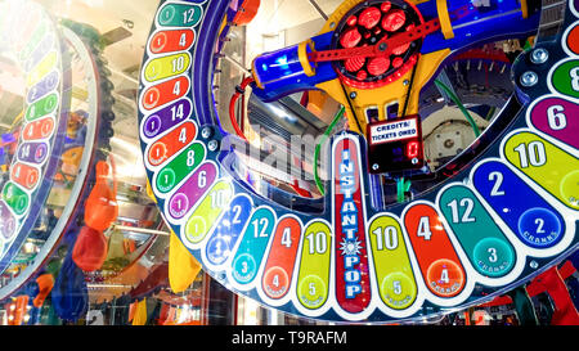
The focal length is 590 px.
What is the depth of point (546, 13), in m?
0.930
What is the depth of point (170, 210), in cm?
114.3
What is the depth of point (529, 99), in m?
0.902
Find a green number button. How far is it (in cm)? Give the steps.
Location: (477, 232)
Edge pixels: (448, 188), (506, 274)
Size in the image = sqrt((506 - 448)^2 + (274 - 188)^2) = 104 px
Physical size ≈ 15.6 cm
Distance from the camera = focal length * physical size / size in the image = 590 * 15.6 / 104 = 88.5 cm
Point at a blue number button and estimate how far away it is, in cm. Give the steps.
Location: (519, 206)
Edge pixels: (479, 167), (557, 242)
Size in the image = sqrt((557 - 479)^2 + (242 - 167)^2) = 108 px
Physical size ≈ 15.9 cm
Distance from the camera = focal length * physical size / size in the image = 590 * 15.9 / 108 = 86.9 cm
